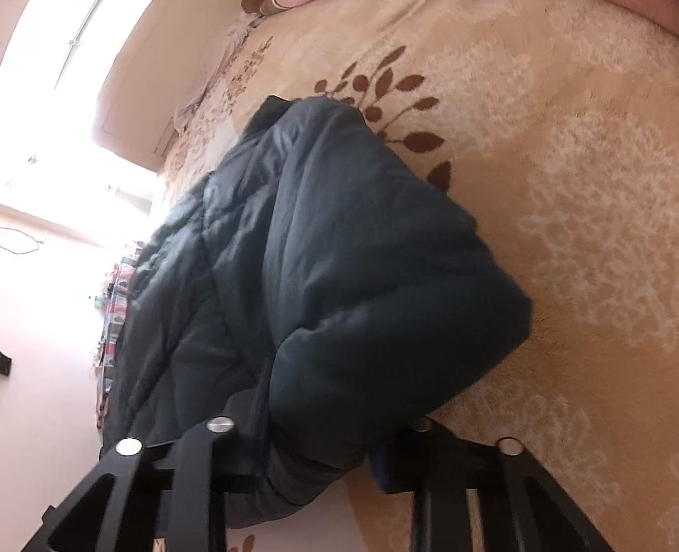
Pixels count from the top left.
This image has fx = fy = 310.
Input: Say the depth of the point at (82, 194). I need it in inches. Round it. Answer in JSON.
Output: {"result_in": 92}
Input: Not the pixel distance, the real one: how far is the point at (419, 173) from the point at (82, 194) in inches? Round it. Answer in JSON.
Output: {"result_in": 142}
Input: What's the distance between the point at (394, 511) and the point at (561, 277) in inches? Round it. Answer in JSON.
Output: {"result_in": 5}
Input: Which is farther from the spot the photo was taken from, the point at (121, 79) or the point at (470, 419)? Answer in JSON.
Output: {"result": "point at (121, 79)"}
